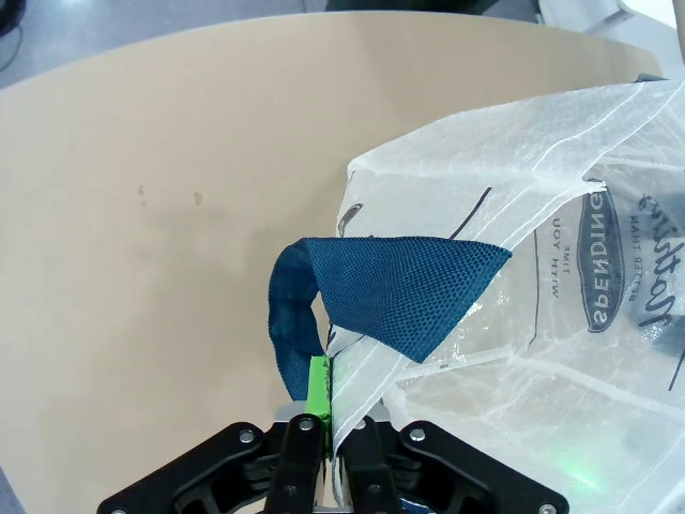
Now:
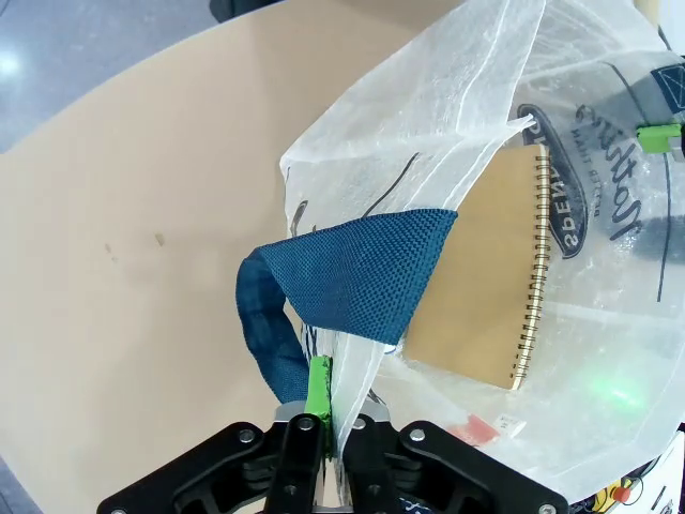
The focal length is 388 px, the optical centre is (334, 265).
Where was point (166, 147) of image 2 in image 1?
[230, 111]
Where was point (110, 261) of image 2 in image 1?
[140, 205]
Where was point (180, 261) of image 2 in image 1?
[210, 227]
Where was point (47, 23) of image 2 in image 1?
out of view
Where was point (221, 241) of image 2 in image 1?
[257, 219]
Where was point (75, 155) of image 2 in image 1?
[136, 90]
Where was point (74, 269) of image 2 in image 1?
[100, 201]
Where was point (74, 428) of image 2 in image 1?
[48, 361]
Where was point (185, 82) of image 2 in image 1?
[267, 56]
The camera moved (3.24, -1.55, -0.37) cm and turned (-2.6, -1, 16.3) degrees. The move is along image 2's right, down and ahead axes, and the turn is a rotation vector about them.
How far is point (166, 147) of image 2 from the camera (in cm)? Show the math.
In image 1: (230, 111)
Lens distortion: too large to triangulate
Depth by eye: about 36.5 cm
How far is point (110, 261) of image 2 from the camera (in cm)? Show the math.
In image 1: (140, 205)
Lens distortion: too large to triangulate
Depth by eye: about 35.4 cm
